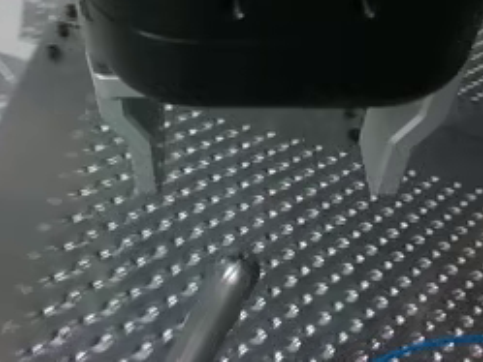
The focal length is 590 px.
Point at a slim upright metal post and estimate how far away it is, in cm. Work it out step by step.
Position in the image: (220, 291)
Opposite edges: (196, 300), (235, 321)
Apparent size = sqrt((235 - 196)^2 + (321 - 300)^2) = 44 px
Real size: about 1.2 cm
Depth = focal length * real size / apparent size = 590 * 1.2 / 44 = 16.1 cm
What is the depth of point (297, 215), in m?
0.393
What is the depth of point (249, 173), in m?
0.408
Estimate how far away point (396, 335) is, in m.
0.346
